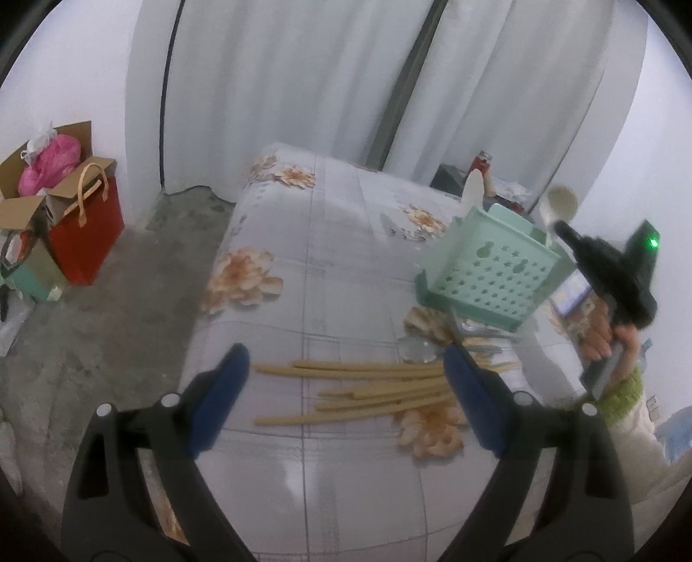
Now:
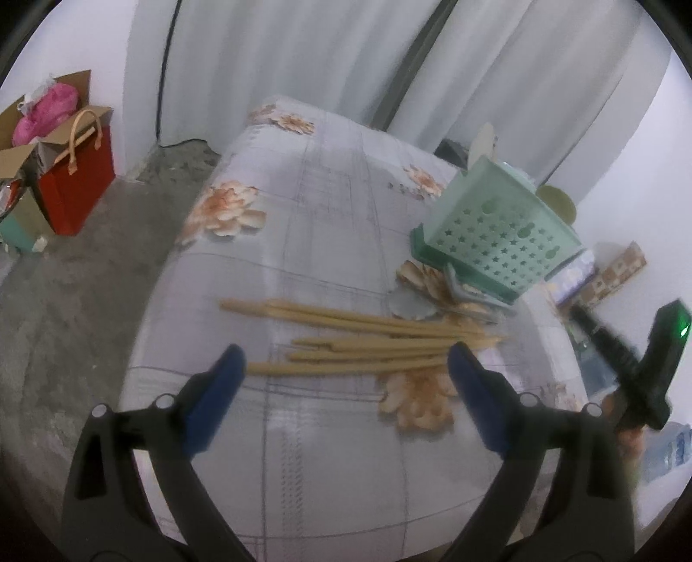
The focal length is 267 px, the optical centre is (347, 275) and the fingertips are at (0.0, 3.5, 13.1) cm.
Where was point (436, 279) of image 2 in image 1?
[441, 321]
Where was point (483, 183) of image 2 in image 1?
[476, 232]
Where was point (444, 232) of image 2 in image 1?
[445, 279]
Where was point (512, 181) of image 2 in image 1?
[502, 226]
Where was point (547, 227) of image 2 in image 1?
[539, 260]
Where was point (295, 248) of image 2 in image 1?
[311, 309]
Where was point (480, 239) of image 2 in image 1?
[478, 280]
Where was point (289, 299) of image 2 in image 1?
[311, 358]
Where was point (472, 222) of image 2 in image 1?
[469, 267]
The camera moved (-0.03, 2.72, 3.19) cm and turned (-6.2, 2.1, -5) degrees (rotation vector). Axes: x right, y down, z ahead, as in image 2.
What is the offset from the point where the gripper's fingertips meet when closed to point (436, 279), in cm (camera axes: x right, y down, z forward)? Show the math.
Match in image 1: (441, 321)
Lens distortion: too large to triangulate
Depth by eye ≈ 29.4 cm
Right of the camera ≈ 10.2 cm
Down from the camera ≈ 0.5 cm
From the fingertips = (right, down, depth) - fingertips = (10.2, 0.5, 29.4) - (0.0, 3.5, 13.1) = (10.2, -3.0, 16.3) cm
Between the fingers? no
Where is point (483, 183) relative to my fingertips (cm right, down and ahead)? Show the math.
Match in image 1: (476, 232)
Lens distortion: too large to triangulate
Depth by eye ≈ 21.9 cm
Right of the camera ≈ 12.9 cm
Down from the camera ≈ -8.8 cm
From the fingertips = (right, down, depth) - fingertips = (12.9, -8.8, 21.9) - (0.0, 3.5, 13.1) = (12.9, -12.3, 8.8) cm
Between the fingers? no
